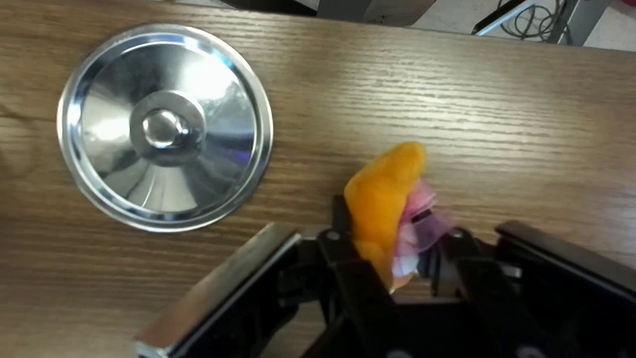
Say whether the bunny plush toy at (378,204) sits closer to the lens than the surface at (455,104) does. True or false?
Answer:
true
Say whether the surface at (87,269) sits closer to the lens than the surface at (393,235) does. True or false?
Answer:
false
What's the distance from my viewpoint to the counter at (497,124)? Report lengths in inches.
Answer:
7.7
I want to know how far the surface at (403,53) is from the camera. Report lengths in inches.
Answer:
7.4
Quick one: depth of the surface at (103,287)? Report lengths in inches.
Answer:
7.0
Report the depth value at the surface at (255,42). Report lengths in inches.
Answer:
7.1
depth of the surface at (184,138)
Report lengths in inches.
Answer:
7.0
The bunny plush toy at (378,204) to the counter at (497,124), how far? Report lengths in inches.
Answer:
3.9
